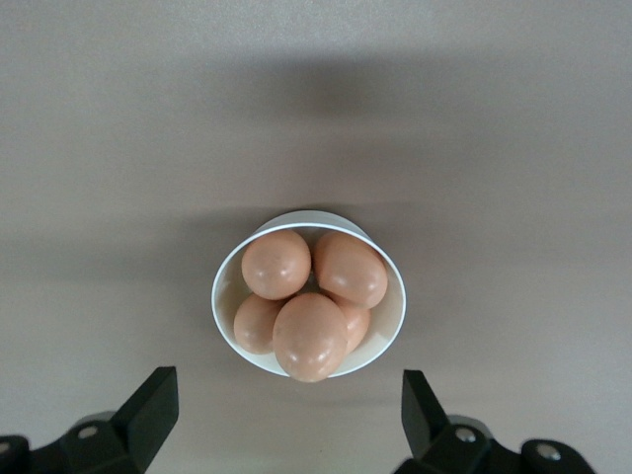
how far away is the surface at (214, 239) from the camera in this shot
A rough figure will do.
That's 265 millimeters.
From the camera's point of view, is the surface at (310, 438) or the surface at (542, 223) farther away?
I'd go with the surface at (310, 438).
For the surface at (557, 426) and the surface at (295, 75), whose distance to the camera is larger?
The surface at (557, 426).
Find the distance between the surface at (10, 266) and the camera. A rough figure will do.
Around 276 millimeters.
how far away is the surface at (172, 64) from the camera in this shot
A rough figure will do.
Around 214 millimeters.
